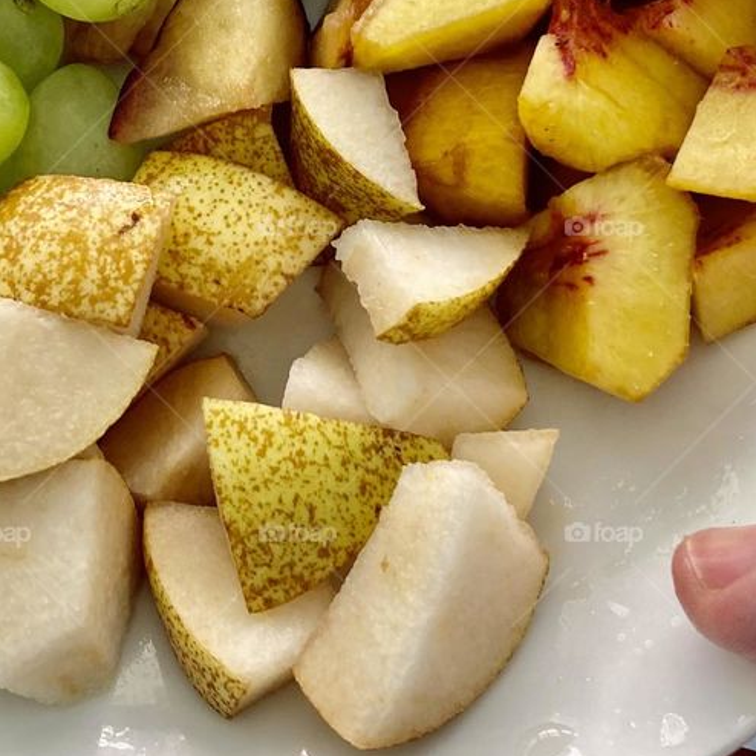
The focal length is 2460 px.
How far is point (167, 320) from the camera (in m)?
0.33
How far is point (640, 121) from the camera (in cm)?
32.6
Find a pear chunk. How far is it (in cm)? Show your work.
Position in the image: (423, 609)
Opposite edges: (346, 739), (496, 492)
Size in pixels = sqrt((496 - 346)^2 + (739 - 492)^2) = 289 px
Real size: about 3.7 cm
Distance = focal length * real size / size in pixels = 2460 * 3.7 / 289 = 31.5 cm
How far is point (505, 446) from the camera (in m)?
0.32
